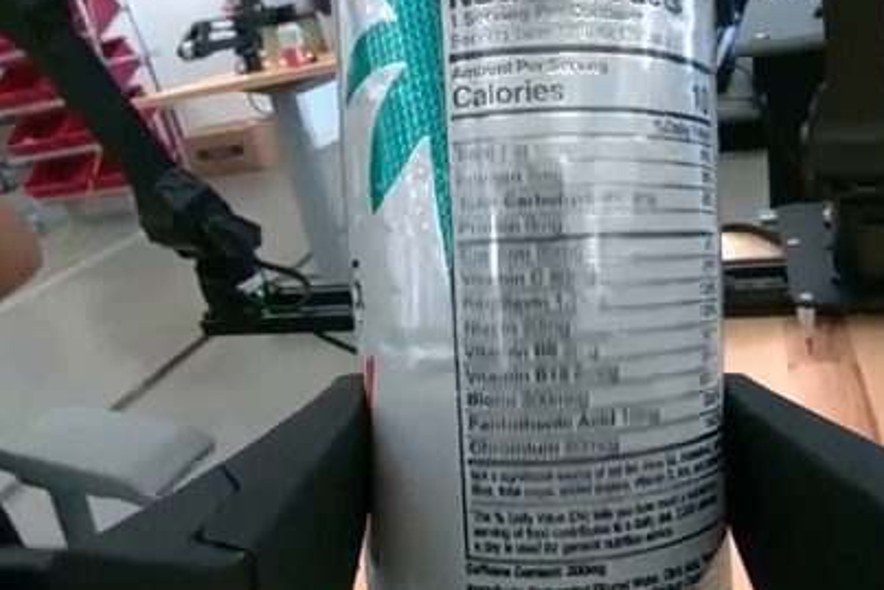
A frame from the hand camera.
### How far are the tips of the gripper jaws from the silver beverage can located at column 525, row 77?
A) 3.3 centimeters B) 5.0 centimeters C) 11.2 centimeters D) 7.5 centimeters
B) 5.0 centimeters

